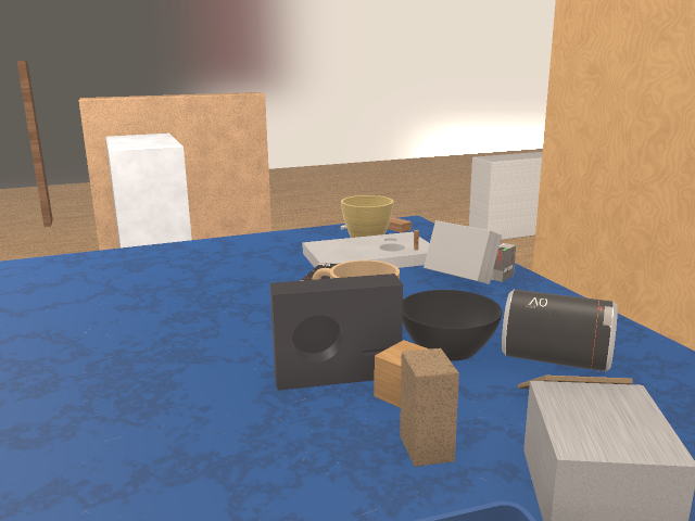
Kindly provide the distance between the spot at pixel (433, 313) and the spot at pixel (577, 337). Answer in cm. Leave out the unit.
17.6
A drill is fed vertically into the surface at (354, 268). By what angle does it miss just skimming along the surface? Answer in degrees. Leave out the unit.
1
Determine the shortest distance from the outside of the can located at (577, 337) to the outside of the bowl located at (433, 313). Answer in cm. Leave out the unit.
0.5
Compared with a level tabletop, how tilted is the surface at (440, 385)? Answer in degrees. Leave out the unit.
90
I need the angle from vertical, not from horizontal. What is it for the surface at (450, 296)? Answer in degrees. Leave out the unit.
13
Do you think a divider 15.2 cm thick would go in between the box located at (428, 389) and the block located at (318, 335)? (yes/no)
No
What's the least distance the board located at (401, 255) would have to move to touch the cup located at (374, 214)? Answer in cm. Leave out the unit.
1.7
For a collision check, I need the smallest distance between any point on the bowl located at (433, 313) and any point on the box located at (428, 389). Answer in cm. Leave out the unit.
11.4
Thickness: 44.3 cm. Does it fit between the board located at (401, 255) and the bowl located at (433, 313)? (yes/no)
No
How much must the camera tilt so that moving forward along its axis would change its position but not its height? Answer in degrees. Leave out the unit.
18
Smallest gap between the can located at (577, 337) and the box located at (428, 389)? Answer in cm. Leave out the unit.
14.8
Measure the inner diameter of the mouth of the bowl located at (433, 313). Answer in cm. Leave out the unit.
11.0
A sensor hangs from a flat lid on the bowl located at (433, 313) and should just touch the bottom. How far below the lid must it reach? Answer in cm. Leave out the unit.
4.6
